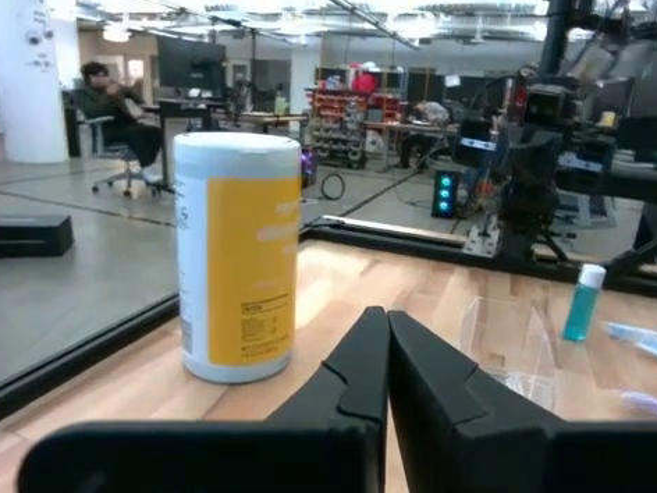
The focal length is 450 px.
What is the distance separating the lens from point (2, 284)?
2.618 m

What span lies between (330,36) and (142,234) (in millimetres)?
3155

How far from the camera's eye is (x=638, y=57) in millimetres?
1060

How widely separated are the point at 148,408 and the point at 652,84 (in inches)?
47.41

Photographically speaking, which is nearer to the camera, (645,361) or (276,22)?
(645,361)

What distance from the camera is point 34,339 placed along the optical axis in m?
2.092

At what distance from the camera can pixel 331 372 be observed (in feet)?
0.239

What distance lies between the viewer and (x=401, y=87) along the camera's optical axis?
5.083 meters

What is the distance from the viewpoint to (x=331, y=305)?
0.585 meters

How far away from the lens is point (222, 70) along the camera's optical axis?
402.6 cm

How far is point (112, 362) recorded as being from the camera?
1.441 feet

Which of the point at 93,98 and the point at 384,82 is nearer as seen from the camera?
the point at 93,98

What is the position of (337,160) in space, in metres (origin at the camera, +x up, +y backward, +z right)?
(0.993, -5.247, 0.109)

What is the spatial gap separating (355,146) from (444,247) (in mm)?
4565

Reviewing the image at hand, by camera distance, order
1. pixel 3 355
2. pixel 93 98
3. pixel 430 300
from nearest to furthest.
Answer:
pixel 430 300, pixel 3 355, pixel 93 98

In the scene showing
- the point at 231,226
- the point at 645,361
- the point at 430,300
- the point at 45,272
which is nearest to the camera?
the point at 231,226

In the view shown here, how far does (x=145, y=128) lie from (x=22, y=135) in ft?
5.257

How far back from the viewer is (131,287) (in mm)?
2646

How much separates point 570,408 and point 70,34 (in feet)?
19.689

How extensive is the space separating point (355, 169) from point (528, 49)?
2.311 meters

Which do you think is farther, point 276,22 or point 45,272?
point 276,22

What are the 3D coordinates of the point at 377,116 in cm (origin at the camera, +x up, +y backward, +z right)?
(148.6, -514.0, 56.8)

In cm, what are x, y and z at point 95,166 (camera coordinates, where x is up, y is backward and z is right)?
(90.2, -515.4, -262.1)
